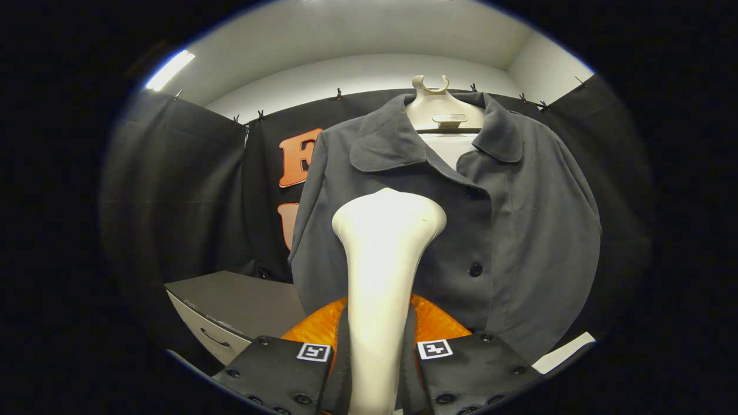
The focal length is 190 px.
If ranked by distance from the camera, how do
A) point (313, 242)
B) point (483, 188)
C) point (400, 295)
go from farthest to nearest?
point (313, 242), point (483, 188), point (400, 295)

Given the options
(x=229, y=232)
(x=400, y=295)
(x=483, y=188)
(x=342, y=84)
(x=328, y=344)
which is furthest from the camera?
(x=342, y=84)

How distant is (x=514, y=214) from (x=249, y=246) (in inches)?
45.75

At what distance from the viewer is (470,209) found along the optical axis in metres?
0.173

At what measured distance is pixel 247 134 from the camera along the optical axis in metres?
0.993

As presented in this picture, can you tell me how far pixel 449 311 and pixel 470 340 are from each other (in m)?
0.125

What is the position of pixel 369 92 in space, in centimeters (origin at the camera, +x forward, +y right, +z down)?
(90.8, -0.5, -75.5)

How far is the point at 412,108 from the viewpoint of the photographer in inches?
9.55

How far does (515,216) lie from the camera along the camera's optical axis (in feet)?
0.535

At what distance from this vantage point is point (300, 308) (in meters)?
0.341

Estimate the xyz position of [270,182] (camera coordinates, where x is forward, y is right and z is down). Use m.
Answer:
(0.942, -0.537, -0.164)

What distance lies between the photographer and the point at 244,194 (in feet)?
3.102

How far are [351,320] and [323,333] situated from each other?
2.1 centimetres

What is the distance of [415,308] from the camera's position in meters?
0.104

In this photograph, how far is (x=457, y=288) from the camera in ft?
0.531

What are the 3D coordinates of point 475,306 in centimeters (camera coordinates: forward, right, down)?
(15.1, 11.0, 11.6)

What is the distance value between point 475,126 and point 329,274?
10.84 inches

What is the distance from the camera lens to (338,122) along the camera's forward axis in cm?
90.8

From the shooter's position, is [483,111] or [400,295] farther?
[483,111]

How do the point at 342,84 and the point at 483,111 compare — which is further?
the point at 342,84

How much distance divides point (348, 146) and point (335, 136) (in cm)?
3.7

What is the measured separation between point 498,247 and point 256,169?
1.153 m

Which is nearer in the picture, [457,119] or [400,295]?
[400,295]
